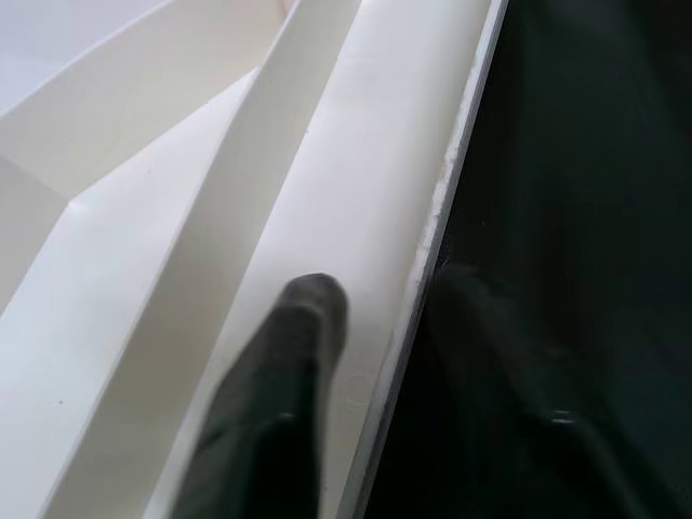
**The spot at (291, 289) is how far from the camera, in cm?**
10.3 cm

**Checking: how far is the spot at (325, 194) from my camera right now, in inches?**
5.8 in

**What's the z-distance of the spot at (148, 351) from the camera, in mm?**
103 mm

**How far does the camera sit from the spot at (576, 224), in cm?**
12.1 cm

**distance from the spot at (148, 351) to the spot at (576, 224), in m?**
0.116 m

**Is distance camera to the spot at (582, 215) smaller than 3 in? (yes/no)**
no

